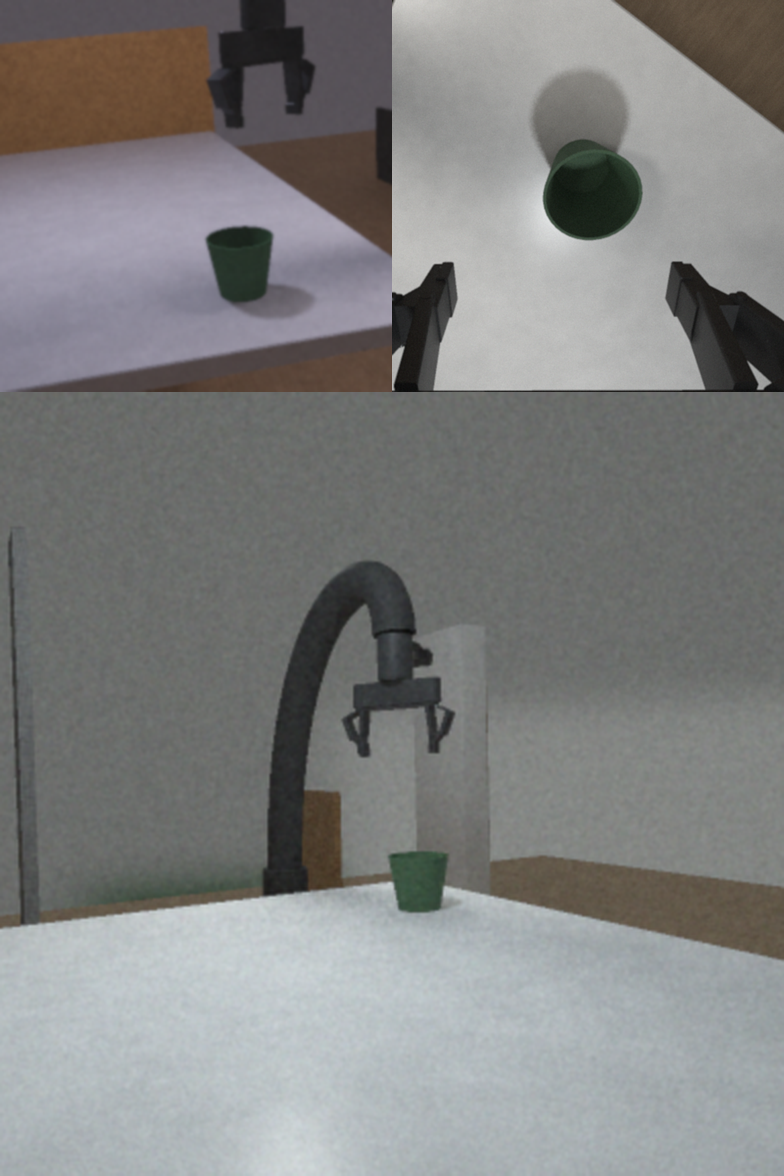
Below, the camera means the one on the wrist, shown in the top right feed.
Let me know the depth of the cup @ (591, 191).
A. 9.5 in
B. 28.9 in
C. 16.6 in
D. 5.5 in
C.
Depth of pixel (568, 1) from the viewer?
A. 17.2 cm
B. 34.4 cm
B.
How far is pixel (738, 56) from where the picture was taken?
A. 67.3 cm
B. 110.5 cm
B.
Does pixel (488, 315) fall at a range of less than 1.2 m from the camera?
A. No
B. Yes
B.
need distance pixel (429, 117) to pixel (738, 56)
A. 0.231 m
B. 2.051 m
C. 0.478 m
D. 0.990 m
D.
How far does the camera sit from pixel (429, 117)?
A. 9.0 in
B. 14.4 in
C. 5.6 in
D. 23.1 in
B.
